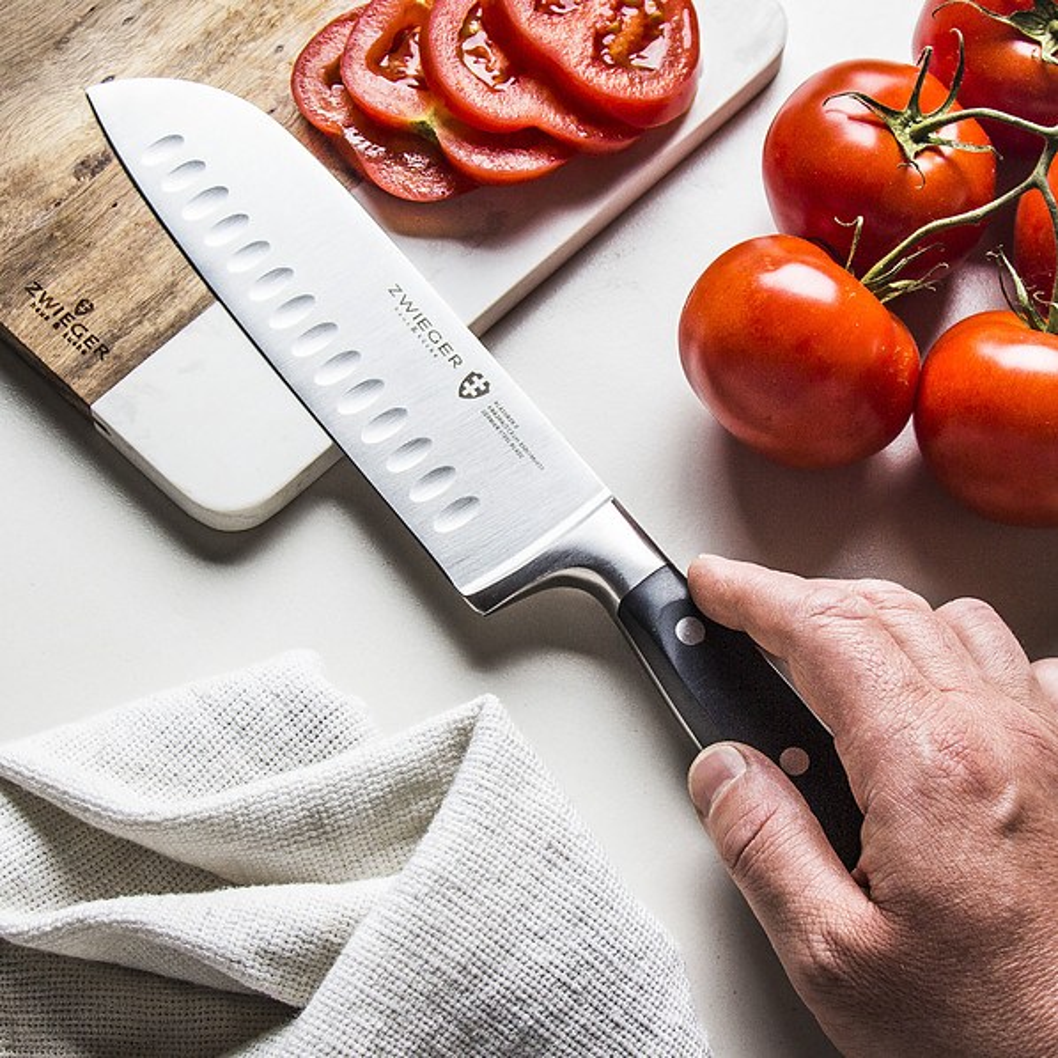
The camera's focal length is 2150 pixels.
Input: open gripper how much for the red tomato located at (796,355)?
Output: 6.8 centimeters
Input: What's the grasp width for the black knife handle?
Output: 2.8 centimeters
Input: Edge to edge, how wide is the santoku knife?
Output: 4.8 centimeters
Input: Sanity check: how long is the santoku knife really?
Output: 30.0 centimeters
